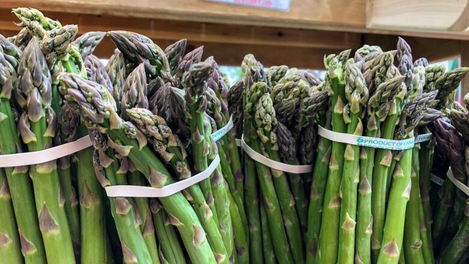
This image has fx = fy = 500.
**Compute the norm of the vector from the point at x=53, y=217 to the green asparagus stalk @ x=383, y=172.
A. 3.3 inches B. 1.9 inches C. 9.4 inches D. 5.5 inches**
C

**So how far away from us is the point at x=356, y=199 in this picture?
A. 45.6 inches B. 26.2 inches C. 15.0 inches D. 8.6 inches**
C

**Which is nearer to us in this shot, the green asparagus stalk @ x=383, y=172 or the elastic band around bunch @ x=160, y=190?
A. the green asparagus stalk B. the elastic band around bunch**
B

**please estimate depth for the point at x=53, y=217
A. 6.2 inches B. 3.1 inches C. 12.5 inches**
C

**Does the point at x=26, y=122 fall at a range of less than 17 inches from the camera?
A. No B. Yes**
B

